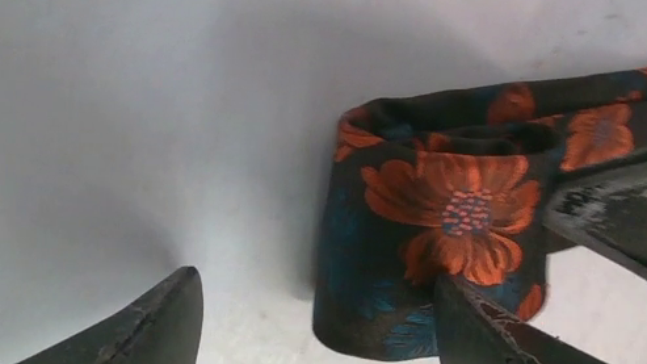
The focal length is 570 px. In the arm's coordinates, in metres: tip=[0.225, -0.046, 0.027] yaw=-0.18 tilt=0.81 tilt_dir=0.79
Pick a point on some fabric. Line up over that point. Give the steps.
Fabric: pixel (453, 158)
Where the gripper would land: (275, 261)
Offset right in the image ≈ 0.030 m
Offset up in the image ≈ 0.033 m
Image right, in the arm's axes = (cos(yaw), sin(yaw)) = (cos(-0.18), sin(-0.18)) = (0.984, -0.179)
Image up, in the arm's axes = (-sin(yaw), cos(yaw)) = (0.179, 0.984)
Move = offset right * image right + offset up * image up = 0.030 * (0.984, -0.179) + 0.033 * (0.179, 0.984) = (0.035, 0.027) m
Target = tip + move = (0.225, -0.046) + (0.035, 0.027) = (0.260, -0.019) m
Length of the move = sqrt(0.035^2 + 0.027^2) = 0.044 m
Lined up before the move (within 0.02 m)? 0.044 >= 0.02, so no
